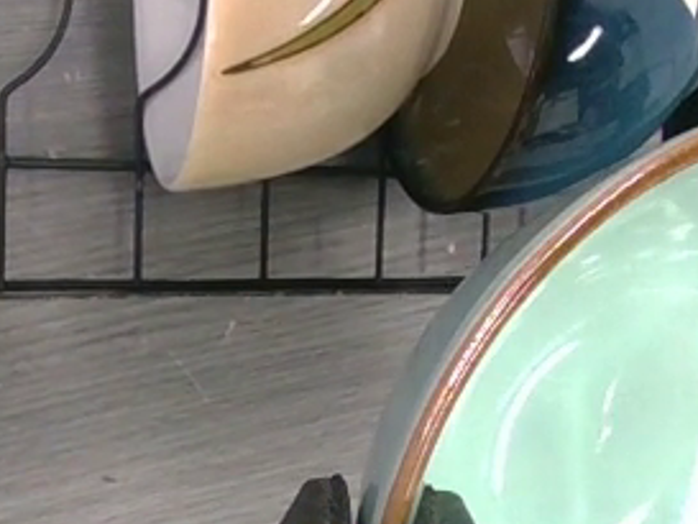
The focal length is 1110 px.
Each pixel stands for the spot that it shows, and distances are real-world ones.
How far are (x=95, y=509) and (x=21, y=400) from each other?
39 mm

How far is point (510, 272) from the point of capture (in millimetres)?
121

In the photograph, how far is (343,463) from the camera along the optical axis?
1.146 ft

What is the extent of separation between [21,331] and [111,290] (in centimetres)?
2.7

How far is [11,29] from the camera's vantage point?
316mm

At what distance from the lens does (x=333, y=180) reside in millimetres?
349

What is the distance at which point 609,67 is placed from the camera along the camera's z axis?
0.792 ft

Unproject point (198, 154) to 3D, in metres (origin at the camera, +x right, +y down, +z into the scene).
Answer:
(-0.032, -0.022, 0.242)

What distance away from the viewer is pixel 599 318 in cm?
16.2

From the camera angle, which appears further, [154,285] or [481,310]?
[154,285]

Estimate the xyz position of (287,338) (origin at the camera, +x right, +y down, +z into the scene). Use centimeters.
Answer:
(-1.9, 2.4, 34.3)

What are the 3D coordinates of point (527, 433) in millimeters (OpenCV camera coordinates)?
(27, 26, 162)

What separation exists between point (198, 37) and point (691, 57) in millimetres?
113

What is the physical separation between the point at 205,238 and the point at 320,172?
40 mm

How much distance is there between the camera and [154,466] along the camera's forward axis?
329 millimetres

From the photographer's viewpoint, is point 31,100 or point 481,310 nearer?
point 481,310

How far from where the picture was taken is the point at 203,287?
331 millimetres

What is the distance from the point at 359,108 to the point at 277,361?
0.379ft

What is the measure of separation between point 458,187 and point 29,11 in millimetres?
135

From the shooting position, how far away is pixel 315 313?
1.137 ft
